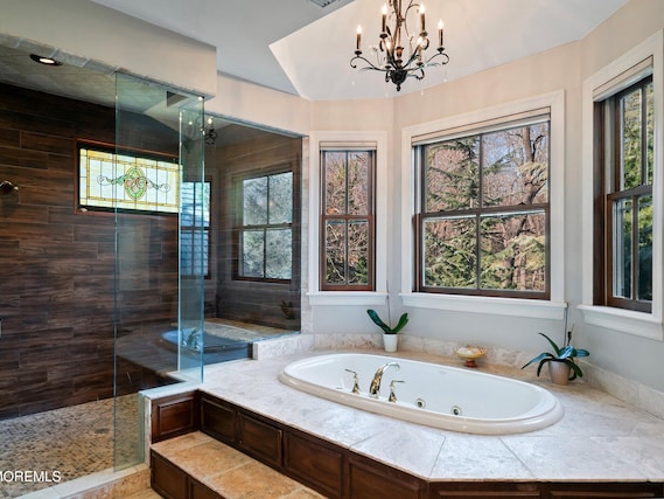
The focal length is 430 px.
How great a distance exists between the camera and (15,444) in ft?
9.30

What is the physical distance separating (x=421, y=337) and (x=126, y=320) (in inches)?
94.6

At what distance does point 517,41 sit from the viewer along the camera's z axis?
3.20 meters

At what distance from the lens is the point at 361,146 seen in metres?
3.99

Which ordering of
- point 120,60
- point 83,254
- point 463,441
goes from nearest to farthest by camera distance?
point 463,441, point 120,60, point 83,254

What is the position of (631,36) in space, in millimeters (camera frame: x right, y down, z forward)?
(1744, -1238, 2550)

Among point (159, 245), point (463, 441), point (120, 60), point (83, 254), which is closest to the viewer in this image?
point (463, 441)

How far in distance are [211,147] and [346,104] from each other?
1300 millimetres

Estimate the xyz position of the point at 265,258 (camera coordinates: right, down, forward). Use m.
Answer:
(-0.67, 0.09, 4.27)

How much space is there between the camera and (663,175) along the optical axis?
2.32 meters

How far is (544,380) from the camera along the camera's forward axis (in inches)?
118

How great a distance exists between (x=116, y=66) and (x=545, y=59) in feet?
9.58

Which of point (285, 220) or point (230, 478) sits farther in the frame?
point (285, 220)

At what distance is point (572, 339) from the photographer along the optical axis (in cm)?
303

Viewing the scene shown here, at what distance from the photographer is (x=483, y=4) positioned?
122 inches

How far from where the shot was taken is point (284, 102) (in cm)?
383

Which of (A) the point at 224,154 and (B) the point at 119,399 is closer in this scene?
(B) the point at 119,399

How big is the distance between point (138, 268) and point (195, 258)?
0.40 m

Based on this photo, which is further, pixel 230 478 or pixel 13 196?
pixel 13 196

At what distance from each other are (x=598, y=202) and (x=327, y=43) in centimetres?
236

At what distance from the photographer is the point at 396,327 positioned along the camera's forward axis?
3.80 meters

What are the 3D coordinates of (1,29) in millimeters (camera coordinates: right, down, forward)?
(-1642, -1090, 2073)

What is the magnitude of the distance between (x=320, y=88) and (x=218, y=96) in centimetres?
95
